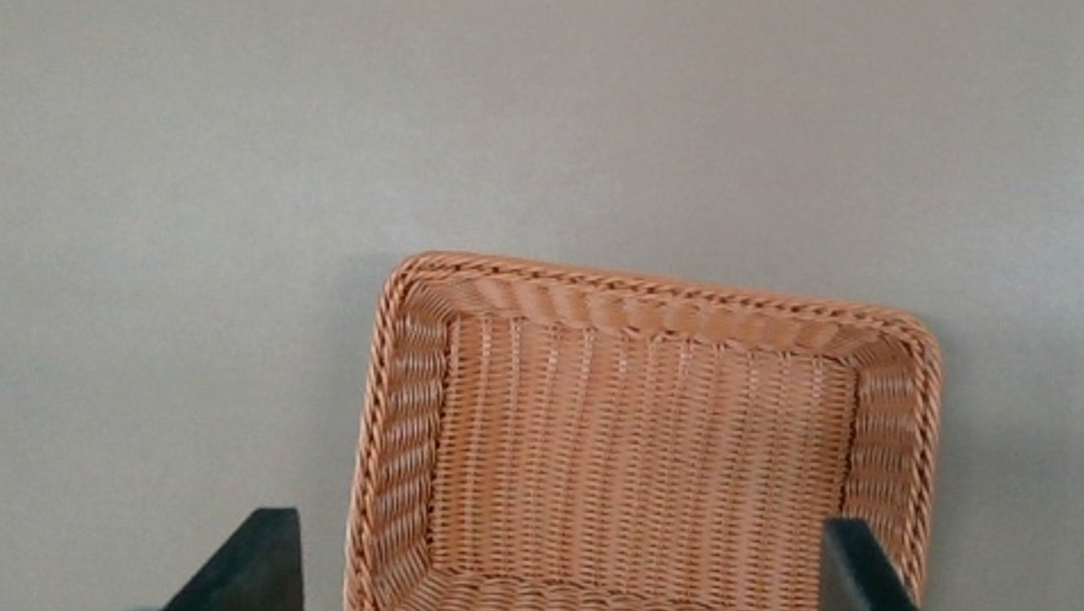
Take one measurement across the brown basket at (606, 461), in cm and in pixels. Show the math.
Real size ≈ 34.4 cm
Opposite edges: (359, 443), (928, 522)
Apparent size = √((928 − 359)² + (522 − 443)²) = 574 px
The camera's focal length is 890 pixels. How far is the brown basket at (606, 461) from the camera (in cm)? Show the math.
Distance from the camera = focal length × real size / apparent size = 890 × 34.4 / 574 = 53.3 cm
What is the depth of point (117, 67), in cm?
61.7
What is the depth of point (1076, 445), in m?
0.59
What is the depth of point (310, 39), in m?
0.61
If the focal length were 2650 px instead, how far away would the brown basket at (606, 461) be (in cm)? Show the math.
Distance from the camera = focal length × real size / apparent size = 2650 × 34.4 / 574 = 158.8 cm
